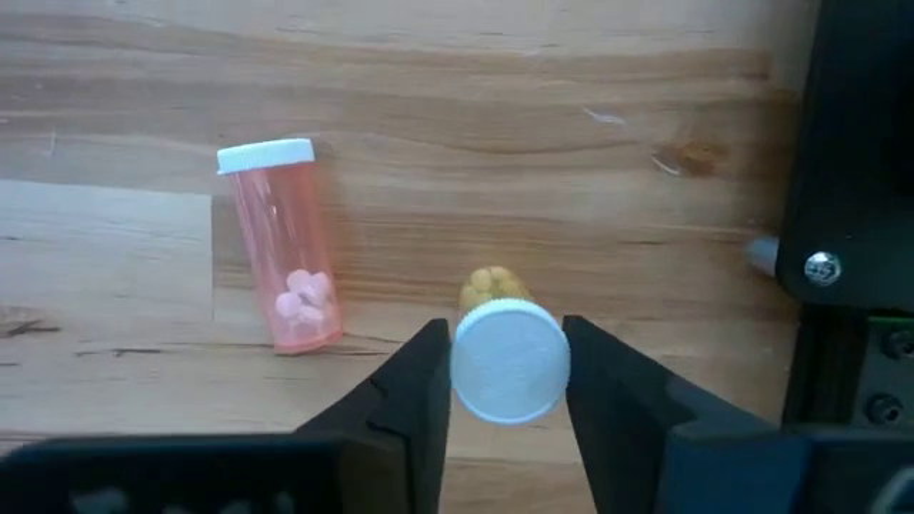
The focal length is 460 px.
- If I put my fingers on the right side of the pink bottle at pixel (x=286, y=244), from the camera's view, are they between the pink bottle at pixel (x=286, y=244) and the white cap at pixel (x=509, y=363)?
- Yes
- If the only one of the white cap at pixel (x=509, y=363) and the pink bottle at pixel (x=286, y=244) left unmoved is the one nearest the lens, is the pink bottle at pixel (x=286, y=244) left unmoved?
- No
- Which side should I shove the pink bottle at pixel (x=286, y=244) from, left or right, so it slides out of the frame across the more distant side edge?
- Left
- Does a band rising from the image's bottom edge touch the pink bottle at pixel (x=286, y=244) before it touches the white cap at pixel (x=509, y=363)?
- No
